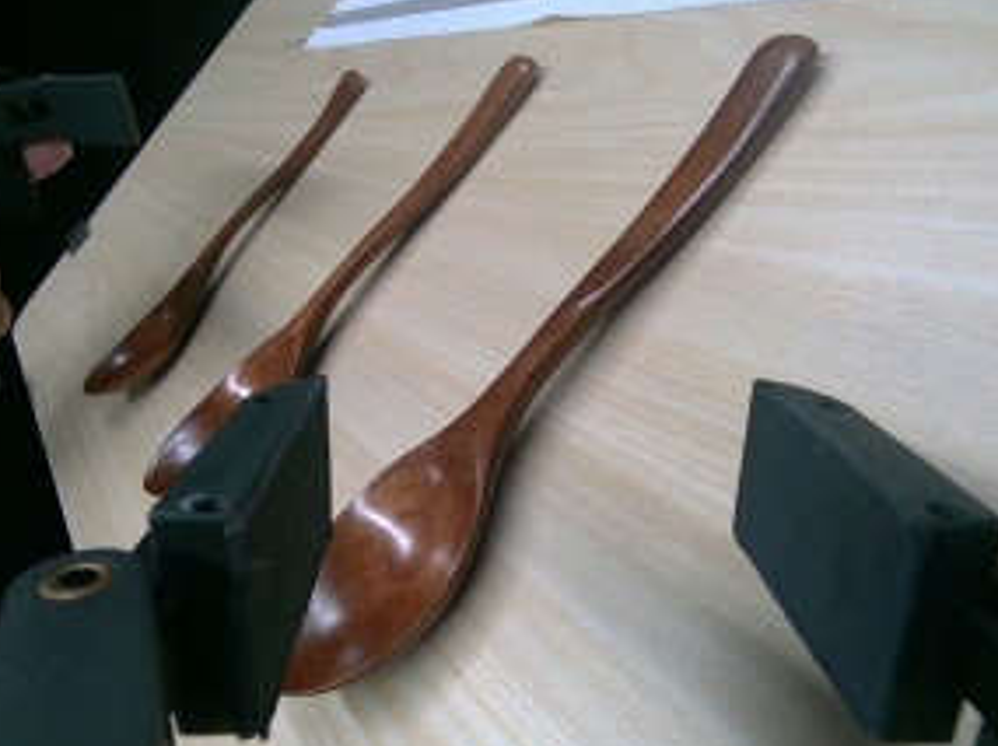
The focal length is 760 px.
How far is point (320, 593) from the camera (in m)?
0.17
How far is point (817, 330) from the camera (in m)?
0.14
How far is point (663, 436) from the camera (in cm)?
14.7
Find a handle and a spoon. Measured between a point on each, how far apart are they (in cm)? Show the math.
Handle: at (775, 78), depth ≈ 16.6 cm
Spoon: at (407, 527), depth ≈ 16.3 cm
Gap in the image plane ≈ 12.6 cm
Depth gap = 16.6 − 16.3 = 0.3 cm
Total distance = √(gap in the image plane² + depth gap²) = √(12.6² + 0.3²) = 12.6 cm
